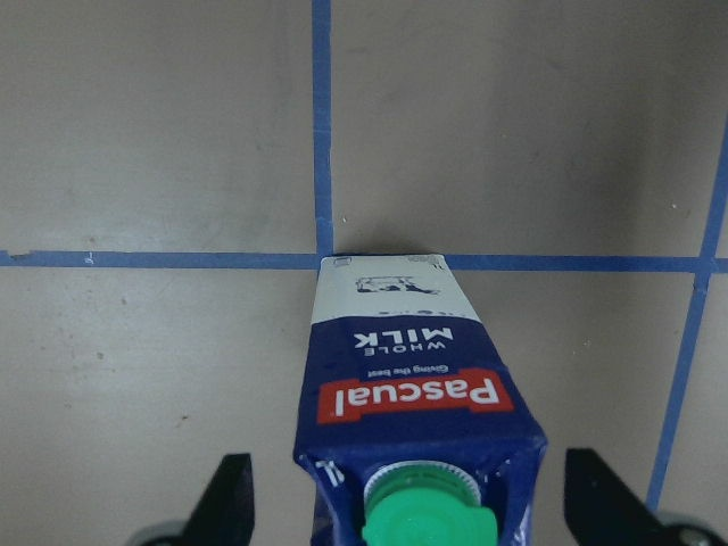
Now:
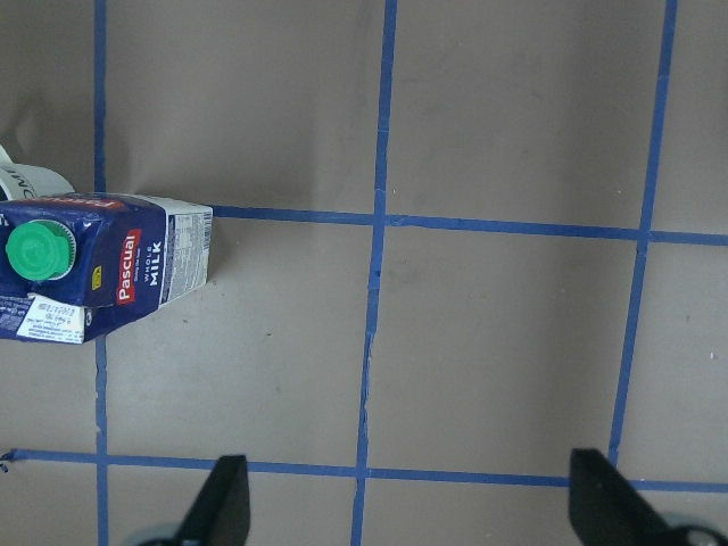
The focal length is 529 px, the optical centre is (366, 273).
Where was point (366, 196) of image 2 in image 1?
[304, 228]
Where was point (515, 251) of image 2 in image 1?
[522, 295]
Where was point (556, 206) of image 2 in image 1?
[582, 230]
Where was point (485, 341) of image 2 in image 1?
hidden
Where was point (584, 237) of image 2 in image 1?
[620, 271]
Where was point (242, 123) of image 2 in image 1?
[107, 129]
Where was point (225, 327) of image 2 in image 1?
[125, 411]
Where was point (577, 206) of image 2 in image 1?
[612, 229]
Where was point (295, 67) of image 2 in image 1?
[176, 38]
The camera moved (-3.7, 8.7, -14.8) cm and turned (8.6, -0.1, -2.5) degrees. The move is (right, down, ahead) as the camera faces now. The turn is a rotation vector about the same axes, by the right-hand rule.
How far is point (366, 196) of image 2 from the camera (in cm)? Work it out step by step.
In image 1: (304, 228)
Lens distortion: small
Corrected for the turn = (304, 228) rotated by (-8.6, 0.1, 2.5) degrees = (305, 305)
Shift in y = 305 - 196 = 109 px
Pixels from centre = 305 - 273 = 32 px
Depth = (focal length * move down - pixels from centre * move ahead) / shift = (529 * 8.7 - 32 * (-14.8)) / 109 = (4602.3 - (-473.6)) / 109 = 5075.9 / 109 = 46.6 cm
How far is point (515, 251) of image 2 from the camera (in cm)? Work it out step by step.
In image 1: (522, 295)
Lens distortion: small
Corrected for the turn = (522, 295) rotated by (-8.6, 0.1, 2.5) degrees = (523, 383)
Shift in y = 383 - 251 = 132 px
Pixels from centre = 383 - 273 = 110 px
Depth = (focal length * move down - pixels from centre * move ahead) / shift = (529 * 8.7 - 110 * (-14.8)) / 132 = (4602.3 - (-1628)) / 132 = 6230.3 / 132 = 47.2 cm
